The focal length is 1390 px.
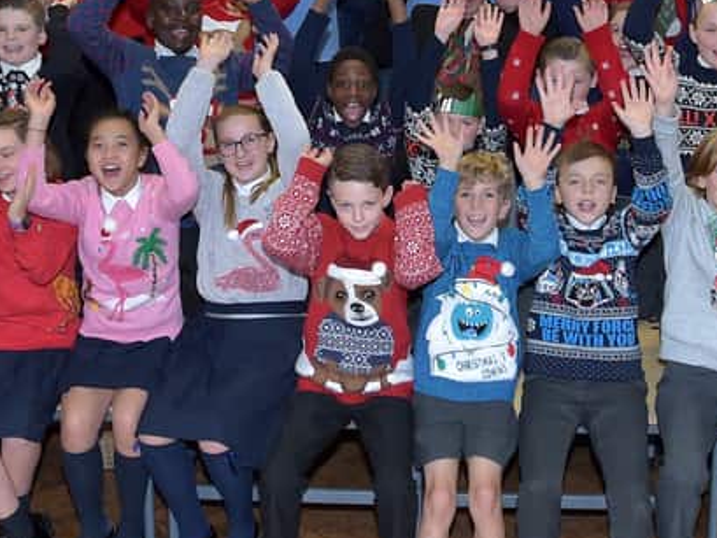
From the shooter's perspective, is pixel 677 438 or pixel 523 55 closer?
pixel 677 438

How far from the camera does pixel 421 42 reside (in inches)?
167

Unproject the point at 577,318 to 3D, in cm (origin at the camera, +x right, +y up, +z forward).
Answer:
(54, -12, 340)

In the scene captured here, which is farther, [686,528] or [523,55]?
[523,55]

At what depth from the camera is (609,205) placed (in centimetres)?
335

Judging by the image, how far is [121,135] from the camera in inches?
140

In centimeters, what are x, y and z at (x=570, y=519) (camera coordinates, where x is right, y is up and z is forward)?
(61, -72, 402)

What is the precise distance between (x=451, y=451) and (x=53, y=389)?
1.06 meters

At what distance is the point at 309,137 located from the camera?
3845 millimetres

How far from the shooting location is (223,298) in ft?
12.0

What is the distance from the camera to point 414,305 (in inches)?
160

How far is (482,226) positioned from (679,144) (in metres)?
0.77

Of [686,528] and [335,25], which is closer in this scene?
[686,528]

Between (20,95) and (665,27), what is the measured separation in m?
1.94

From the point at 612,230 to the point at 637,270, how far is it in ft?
1.23

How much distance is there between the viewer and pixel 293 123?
146 inches

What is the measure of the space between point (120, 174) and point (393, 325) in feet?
2.63

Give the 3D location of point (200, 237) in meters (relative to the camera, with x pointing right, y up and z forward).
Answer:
(-0.42, 0.09, 3.76)

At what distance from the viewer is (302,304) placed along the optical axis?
3669mm

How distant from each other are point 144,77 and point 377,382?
1.26 m

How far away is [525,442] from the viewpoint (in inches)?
130
